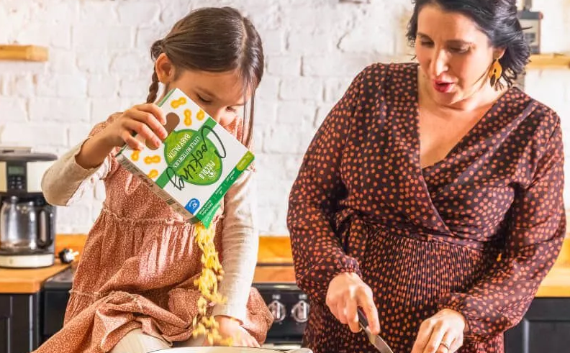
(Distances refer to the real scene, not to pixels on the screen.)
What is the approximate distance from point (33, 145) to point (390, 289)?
2.06 m

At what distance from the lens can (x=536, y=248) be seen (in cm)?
180

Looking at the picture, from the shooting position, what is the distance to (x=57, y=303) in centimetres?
294

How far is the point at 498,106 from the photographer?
1897 millimetres

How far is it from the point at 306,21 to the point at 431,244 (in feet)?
6.06

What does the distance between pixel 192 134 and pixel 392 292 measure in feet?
2.08

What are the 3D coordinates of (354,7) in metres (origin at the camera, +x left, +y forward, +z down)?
(-0.26, 3.55, -0.63)

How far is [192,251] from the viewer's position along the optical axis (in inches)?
77.1

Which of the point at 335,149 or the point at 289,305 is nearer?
the point at 335,149

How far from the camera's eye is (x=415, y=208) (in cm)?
183

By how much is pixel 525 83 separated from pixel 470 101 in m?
1.72

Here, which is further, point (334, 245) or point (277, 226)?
point (277, 226)

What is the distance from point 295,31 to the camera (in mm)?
3550

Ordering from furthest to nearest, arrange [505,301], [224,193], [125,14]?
[125,14] > [505,301] > [224,193]

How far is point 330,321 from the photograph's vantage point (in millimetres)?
1928

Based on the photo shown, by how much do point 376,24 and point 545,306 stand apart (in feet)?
4.09

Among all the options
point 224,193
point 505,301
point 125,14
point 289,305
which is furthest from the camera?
point 125,14

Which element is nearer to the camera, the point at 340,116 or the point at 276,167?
the point at 340,116

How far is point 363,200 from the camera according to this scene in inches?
74.3

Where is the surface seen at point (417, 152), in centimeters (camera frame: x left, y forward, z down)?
(-26, 186, -5)

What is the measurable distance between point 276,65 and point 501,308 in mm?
1992

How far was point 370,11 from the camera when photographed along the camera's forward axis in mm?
3554

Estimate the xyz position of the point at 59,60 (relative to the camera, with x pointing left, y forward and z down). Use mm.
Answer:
(837, 3555, -433)
